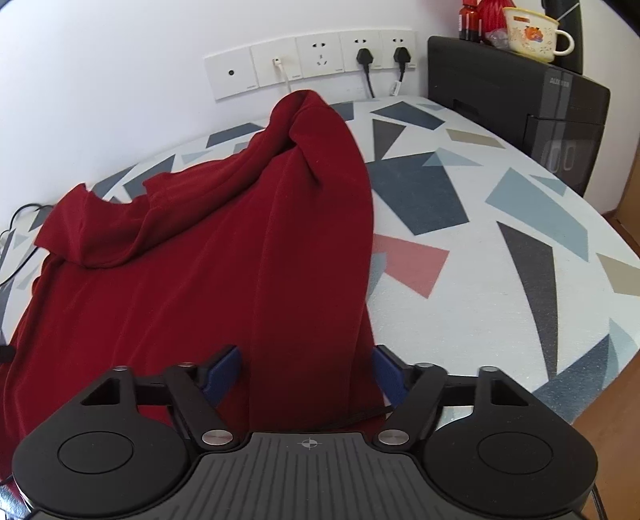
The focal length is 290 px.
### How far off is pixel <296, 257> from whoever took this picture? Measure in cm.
18.1 cm

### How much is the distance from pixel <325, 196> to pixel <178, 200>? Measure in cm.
16.0 cm

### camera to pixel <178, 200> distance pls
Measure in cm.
27.9 cm

